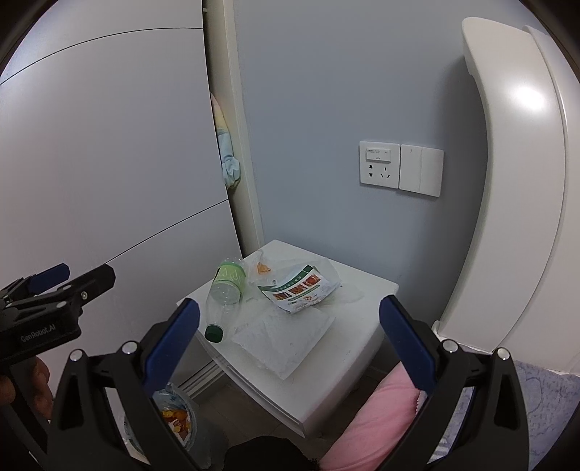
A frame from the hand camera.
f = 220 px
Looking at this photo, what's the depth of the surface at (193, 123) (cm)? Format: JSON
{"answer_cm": 49.3}
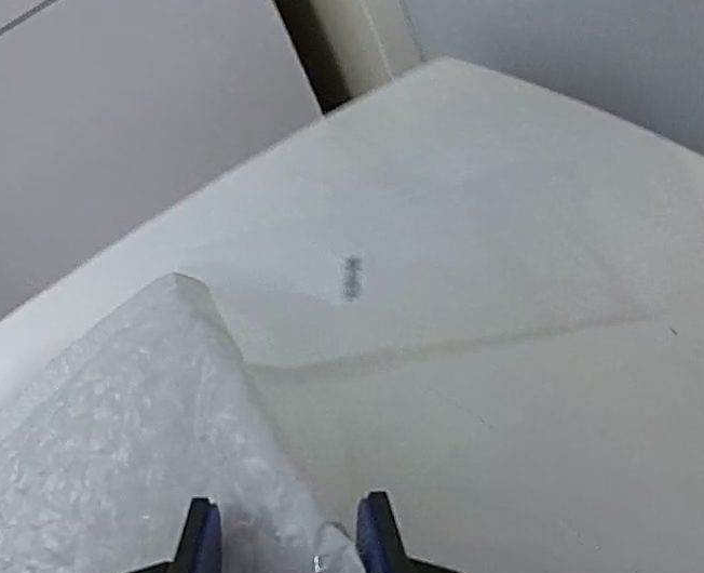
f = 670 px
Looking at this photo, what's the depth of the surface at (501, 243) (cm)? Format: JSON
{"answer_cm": 24.4}
